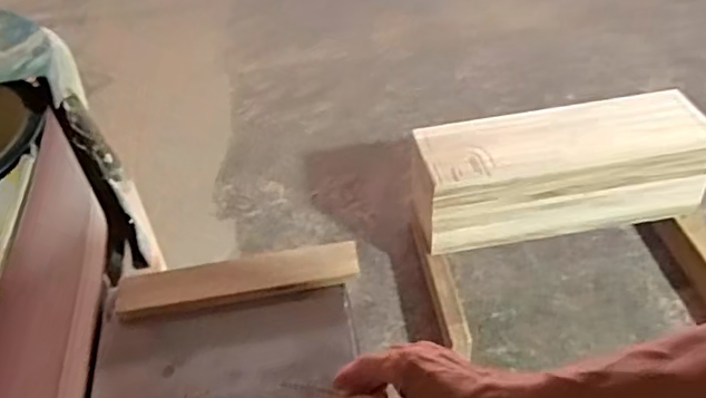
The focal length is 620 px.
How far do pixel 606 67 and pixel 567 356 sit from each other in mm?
1074

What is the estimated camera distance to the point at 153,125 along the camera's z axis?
2.457 metres

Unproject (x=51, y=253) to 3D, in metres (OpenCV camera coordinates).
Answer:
(-0.279, 0.050, 0.572)

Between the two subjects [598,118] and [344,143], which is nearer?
[598,118]

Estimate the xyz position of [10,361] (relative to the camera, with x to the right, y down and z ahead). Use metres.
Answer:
(-0.258, 0.122, 0.466)

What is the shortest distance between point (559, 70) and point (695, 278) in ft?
2.778

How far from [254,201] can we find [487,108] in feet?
2.851

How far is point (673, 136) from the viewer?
140.8 centimetres

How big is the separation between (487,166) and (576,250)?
0.418 metres

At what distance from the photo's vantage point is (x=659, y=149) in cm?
140.1

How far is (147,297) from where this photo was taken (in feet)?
2.039

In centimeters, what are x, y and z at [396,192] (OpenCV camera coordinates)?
(12.9, -2.0, 183.3)

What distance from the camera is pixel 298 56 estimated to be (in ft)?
7.561

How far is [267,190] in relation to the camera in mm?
1881

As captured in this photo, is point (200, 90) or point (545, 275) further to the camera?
point (200, 90)

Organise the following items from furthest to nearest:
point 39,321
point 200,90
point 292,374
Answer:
point 200,90 > point 292,374 > point 39,321

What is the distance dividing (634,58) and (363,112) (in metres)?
0.903

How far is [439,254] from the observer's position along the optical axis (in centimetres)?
155.2

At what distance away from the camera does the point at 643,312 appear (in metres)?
1.506

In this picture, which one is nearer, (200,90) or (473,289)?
(473,289)

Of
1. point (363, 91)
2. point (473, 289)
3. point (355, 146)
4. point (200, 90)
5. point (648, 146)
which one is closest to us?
point (648, 146)

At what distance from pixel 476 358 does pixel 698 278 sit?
61.3 centimetres

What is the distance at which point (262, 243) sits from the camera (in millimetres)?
1828
